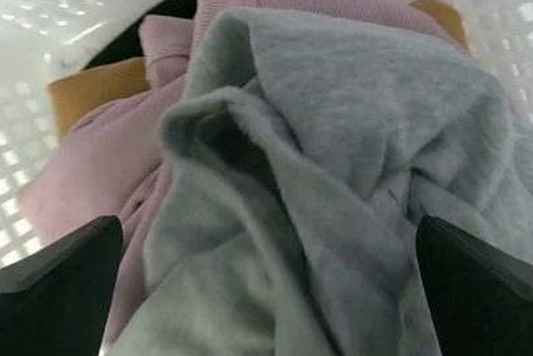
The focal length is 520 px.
tool tip to the grey garment near x=329, y=307, distance please
=> The straight-line distance between the gripper tips and the grey garment near x=329, y=307 is 1.4 inches.
By how much should the gripper move forward to bring its tips level with the fabric near x=108, y=169?
=> The fingertips would draw even with the fabric near x=108, y=169 after a forward move of 1.3 inches.
How should I move, left or right, to get my gripper in line with the fabric near x=108, y=169?
=> To center on the fabric near x=108, y=169, the arm must translate left.
